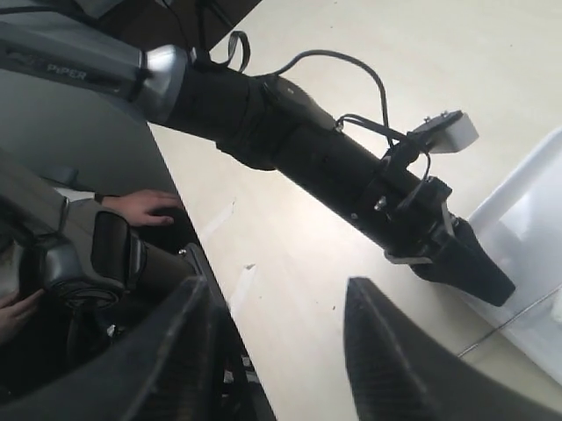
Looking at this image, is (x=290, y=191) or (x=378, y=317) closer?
(x=378, y=317)

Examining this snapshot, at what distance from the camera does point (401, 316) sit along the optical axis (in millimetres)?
95

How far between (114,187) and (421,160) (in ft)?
3.703

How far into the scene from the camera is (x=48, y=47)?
0.833 feet

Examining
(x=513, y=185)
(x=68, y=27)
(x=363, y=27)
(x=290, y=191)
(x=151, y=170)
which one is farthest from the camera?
(x=151, y=170)

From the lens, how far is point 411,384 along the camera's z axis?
7.0cm

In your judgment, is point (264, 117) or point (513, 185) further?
point (513, 185)

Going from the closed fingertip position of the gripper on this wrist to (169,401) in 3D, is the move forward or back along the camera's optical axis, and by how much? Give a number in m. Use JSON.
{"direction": "back", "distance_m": 0.039}

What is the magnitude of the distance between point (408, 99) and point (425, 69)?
0.153 ft

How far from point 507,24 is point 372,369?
21.23 inches

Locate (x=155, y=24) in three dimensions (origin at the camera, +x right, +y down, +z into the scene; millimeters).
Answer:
(-475, -642, 1671)

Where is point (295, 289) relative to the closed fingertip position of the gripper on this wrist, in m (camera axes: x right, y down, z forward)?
(0.018, 0.079, 0.369)

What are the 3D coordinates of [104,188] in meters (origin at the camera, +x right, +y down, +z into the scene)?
(-0.545, -0.013, 1.358)

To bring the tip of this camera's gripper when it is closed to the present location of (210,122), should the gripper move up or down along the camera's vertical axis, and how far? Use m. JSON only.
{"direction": "up", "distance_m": 0.080}

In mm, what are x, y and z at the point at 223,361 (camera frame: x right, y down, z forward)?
(-65, 195, 500)

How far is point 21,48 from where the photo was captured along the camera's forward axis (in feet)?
0.815

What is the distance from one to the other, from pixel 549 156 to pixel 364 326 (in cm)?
38.8

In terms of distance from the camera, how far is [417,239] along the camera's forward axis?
31.6cm

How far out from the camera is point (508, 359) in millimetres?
349

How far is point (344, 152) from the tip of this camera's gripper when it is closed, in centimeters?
20.5

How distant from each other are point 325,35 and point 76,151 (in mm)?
926

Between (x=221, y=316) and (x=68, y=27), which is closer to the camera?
(x=68, y=27)

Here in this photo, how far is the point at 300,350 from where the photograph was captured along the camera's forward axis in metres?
0.450

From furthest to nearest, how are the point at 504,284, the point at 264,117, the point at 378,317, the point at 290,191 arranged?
the point at 290,191 > the point at 504,284 > the point at 264,117 > the point at 378,317

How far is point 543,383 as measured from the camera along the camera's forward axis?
330 mm

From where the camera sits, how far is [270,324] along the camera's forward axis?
0.484 meters

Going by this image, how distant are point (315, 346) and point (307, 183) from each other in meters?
0.205
